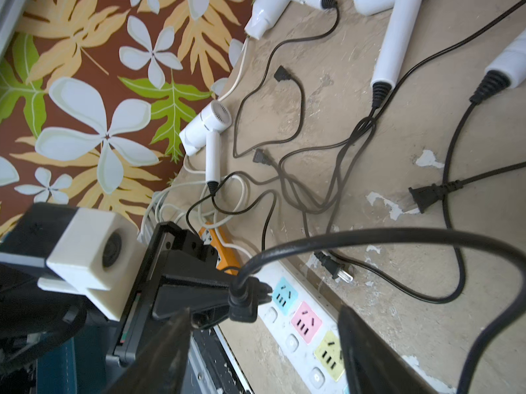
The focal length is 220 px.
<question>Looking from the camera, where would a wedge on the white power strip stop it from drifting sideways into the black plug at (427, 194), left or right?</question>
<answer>Right.</answer>
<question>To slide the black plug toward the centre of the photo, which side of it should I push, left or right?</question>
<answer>Right.</answer>
